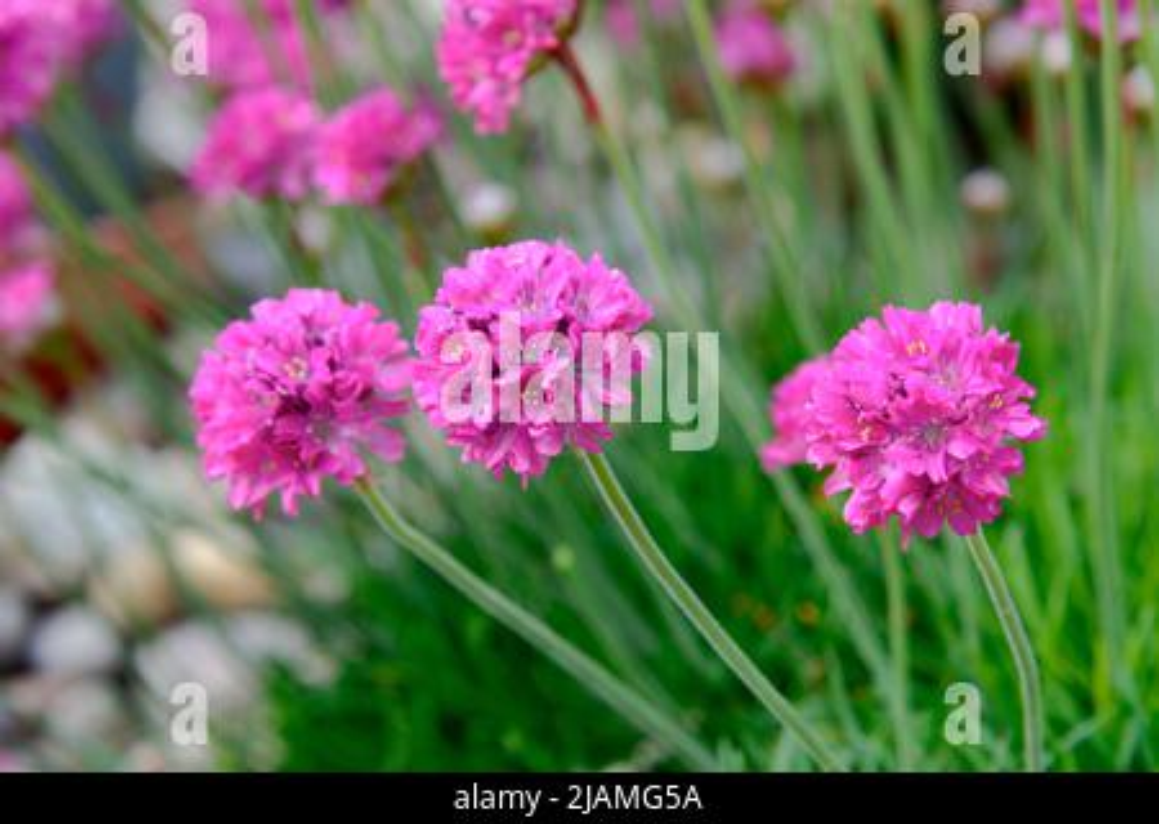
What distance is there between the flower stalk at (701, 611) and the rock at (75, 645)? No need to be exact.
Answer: 30 cm
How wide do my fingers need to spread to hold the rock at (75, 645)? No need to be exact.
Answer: 2 cm
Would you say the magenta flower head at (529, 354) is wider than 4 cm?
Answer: no
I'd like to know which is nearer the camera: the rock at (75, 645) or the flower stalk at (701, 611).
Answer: the flower stalk
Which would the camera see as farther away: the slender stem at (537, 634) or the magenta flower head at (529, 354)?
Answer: the slender stem
